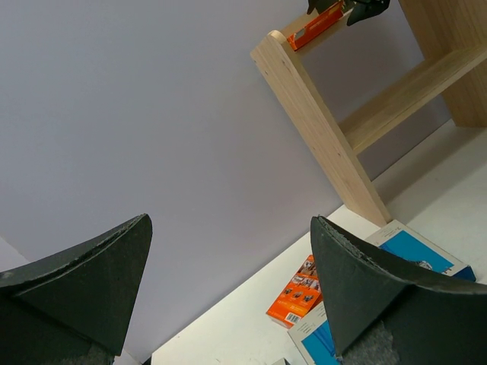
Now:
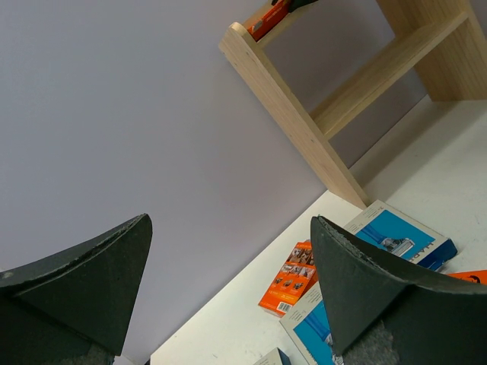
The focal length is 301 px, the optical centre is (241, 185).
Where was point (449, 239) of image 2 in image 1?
[468, 266]
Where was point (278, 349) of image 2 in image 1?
[284, 359]
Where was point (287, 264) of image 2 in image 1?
[298, 275]
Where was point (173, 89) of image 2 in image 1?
[201, 91]
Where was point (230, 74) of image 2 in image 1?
[259, 82]
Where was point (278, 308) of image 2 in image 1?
[287, 318]
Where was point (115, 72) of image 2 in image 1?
[147, 70]
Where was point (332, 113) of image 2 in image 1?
[357, 129]
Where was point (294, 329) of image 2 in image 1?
[302, 341]
